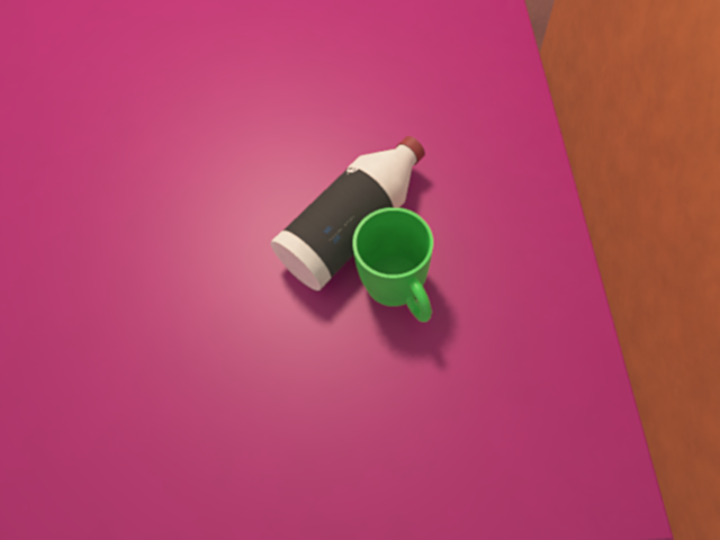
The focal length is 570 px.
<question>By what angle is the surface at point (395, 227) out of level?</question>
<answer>87 deg</answer>
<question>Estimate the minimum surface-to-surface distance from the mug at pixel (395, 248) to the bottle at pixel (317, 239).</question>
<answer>0.6 centimeters</answer>
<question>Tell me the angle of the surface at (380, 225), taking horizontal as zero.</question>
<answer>88 deg</answer>
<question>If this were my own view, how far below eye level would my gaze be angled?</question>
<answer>64 deg</answer>
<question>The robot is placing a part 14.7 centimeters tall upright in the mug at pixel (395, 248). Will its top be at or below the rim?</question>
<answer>No</answer>
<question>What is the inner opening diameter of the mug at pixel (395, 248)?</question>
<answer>6.8 centimeters</answer>
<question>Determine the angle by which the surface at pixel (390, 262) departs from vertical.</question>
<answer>89 deg</answer>
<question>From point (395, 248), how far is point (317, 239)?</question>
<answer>9.2 centimeters</answer>
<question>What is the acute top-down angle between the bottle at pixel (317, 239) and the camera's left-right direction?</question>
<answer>49 deg</answer>
